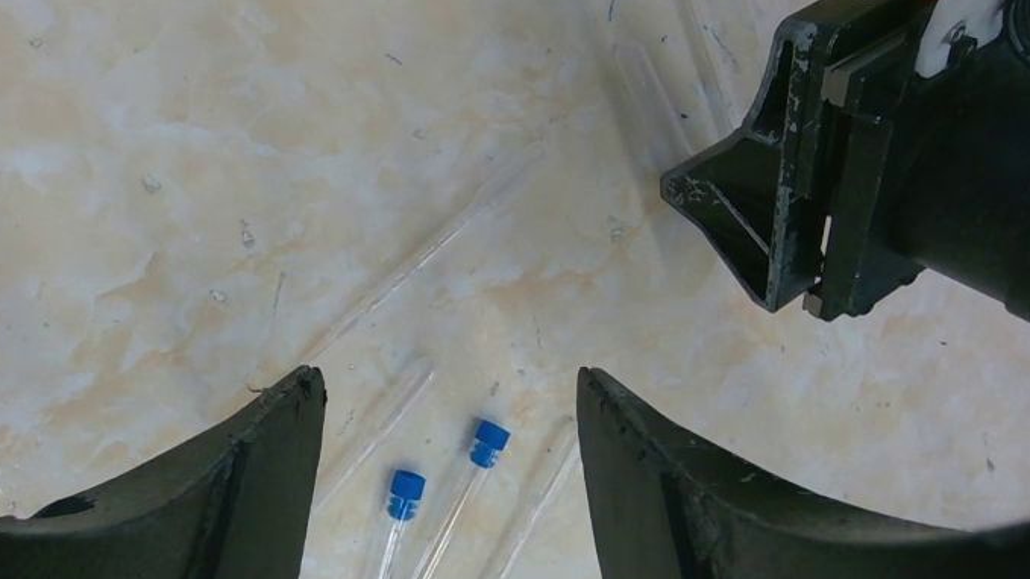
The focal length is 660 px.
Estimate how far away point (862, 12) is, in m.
0.16
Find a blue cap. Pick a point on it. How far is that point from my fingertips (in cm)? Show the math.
Where the fingertips would meet: pixel (449, 385), depth ≈ 14.9 cm
Blue cap: pixel (408, 482), depth ≈ 25.5 cm
Ahead = object depth − fingertip depth = 25.5 − 14.9 = 10.6 cm
Right of the fingertips ≈ -1.6 cm
Down from the fingertips ≈ 5.2 cm
Total distance = √(ahead² + right² + down²) = √(10.6² + (-1.6)² + 5.2²) = 11.9 cm
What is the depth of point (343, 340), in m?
0.26
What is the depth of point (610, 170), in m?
0.28
